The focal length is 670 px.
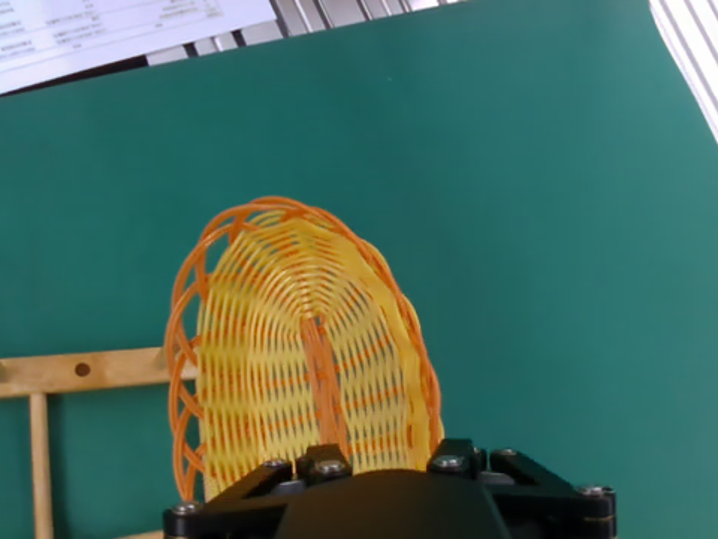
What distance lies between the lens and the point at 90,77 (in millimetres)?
492

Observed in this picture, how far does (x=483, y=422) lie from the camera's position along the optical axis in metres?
0.527

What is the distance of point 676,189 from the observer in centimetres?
67.0

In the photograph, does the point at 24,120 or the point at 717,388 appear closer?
the point at 24,120

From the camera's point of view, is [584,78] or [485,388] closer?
[485,388]

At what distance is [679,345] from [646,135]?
0.214 meters

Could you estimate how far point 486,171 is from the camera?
0.593 metres

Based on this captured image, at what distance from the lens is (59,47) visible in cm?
48.9

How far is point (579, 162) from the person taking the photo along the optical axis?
0.634 m

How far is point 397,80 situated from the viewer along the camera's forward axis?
0.584 meters

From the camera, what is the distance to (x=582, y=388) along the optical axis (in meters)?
0.568

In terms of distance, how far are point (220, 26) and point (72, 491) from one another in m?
0.352

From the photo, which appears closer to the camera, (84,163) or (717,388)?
(84,163)

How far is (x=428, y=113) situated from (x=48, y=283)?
0.328m

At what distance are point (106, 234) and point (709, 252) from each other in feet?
1.828

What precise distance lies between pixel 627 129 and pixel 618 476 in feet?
1.105

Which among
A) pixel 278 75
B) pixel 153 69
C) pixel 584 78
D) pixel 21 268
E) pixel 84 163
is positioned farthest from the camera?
pixel 584 78

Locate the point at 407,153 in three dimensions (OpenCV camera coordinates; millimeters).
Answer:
(41, -98, 568)

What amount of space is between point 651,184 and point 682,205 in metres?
0.042

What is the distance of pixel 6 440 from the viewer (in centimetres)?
41.5

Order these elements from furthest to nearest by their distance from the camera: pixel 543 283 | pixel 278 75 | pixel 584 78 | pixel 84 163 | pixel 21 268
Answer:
pixel 584 78
pixel 543 283
pixel 278 75
pixel 84 163
pixel 21 268

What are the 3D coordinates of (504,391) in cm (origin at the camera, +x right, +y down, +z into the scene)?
(11.8, 9.9, 54.2)

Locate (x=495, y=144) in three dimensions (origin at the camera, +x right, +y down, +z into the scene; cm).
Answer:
(12.3, -11.2, 60.4)
